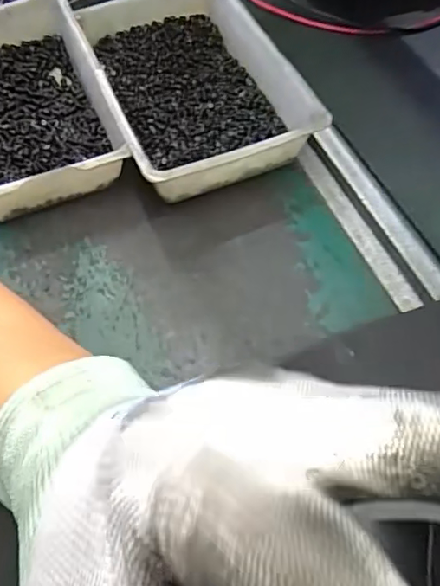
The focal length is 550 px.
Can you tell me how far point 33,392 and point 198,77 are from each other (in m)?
0.346

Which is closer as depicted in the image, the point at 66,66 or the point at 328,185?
the point at 328,185

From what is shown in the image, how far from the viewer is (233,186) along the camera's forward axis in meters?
0.417

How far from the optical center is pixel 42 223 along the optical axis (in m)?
0.402

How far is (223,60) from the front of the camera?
1.505ft

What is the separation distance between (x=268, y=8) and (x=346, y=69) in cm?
9.5

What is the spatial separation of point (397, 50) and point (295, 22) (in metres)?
0.095

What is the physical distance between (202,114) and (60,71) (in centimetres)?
14.4

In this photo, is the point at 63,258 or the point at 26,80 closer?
the point at 63,258

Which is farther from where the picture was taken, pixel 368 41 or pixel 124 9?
pixel 368 41

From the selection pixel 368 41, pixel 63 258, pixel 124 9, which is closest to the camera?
pixel 63 258

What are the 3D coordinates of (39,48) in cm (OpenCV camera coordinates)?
(-16.5, -22.3, 46.1)

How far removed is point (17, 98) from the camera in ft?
1.415

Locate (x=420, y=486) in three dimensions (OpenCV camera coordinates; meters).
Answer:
(0.033, 0.032, 0.105)

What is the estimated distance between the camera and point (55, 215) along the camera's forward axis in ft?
1.324

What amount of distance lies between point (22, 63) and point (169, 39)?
0.134 meters

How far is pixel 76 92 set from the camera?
445 mm

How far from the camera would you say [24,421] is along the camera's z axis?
0.576 feet

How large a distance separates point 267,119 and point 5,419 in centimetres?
32.3

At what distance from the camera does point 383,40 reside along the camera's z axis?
49.5 centimetres

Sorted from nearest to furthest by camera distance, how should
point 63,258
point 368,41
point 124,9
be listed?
1. point 63,258
2. point 124,9
3. point 368,41

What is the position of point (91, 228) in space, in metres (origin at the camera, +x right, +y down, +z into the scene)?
(-0.097, -0.049, 0.400)

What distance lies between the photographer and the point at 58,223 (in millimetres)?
402
